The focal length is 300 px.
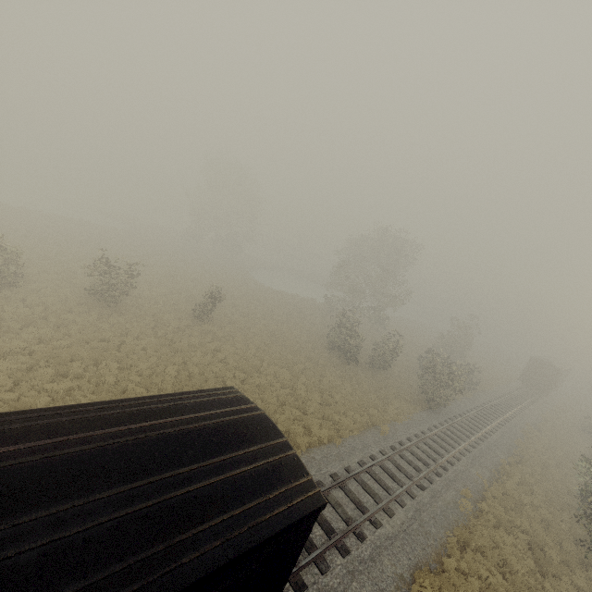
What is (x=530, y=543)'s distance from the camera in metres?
13.9

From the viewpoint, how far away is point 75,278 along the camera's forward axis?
23312mm

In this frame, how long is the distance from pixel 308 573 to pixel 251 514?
6474 mm

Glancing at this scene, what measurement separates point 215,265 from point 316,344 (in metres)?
26.2

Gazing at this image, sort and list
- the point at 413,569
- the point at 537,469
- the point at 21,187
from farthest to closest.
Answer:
the point at 21,187 → the point at 537,469 → the point at 413,569

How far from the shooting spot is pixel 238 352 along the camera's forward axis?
69.5 feet

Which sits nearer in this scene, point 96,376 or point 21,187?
point 96,376

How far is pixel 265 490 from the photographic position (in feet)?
15.9

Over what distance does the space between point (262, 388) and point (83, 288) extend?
14.9m

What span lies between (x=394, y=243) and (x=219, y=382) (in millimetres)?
28008

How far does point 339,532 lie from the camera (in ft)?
33.6

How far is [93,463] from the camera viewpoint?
4.09 m

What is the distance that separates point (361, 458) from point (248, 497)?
11614mm

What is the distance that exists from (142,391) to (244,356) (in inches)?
323

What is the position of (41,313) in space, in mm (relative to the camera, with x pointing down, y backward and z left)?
(967, -16719, 14394)

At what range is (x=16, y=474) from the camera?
3.62 m

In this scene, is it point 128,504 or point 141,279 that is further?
point 141,279

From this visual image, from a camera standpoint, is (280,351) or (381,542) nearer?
(381,542)

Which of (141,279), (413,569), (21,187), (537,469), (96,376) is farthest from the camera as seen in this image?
(21,187)

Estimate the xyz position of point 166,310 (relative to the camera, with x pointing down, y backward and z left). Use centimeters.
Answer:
(112, -2317, 1017)
